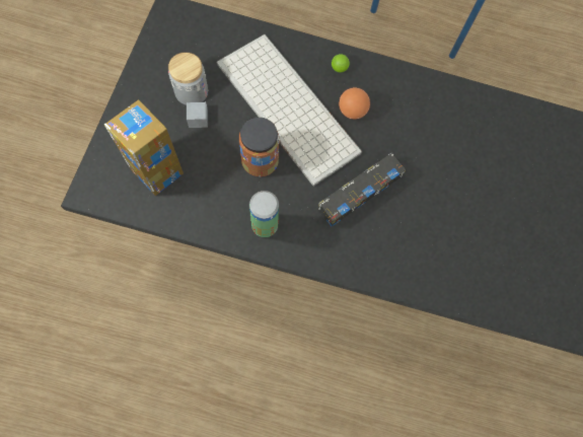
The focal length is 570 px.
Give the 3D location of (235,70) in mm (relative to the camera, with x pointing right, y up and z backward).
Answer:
(-122, 326, -1264)

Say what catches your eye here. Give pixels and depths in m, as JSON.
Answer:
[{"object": "box", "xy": [145, 146], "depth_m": 1.001}, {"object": "jar", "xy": [259, 146], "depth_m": 1.085}, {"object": "cube", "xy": [197, 115], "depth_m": 1.201}, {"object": "keyboard", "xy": [289, 108], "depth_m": 1.240}]

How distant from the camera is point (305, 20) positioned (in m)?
2.336

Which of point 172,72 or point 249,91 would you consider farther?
point 249,91

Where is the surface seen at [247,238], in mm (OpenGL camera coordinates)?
(-87, -41, -1165)

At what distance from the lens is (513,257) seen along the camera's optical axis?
46.15 inches

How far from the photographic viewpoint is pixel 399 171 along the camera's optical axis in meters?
1.180

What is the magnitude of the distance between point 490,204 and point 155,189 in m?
0.699

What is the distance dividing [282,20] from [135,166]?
1.451m

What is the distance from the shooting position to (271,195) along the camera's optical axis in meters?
1.053

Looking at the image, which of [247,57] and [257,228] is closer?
[257,228]

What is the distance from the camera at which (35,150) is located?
211.8cm

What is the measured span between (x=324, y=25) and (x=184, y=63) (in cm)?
131.1

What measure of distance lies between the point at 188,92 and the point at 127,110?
0.206 m

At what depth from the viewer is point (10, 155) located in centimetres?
210.9

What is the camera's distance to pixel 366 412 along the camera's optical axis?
1878 millimetres

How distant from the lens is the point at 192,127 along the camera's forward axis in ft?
4.044
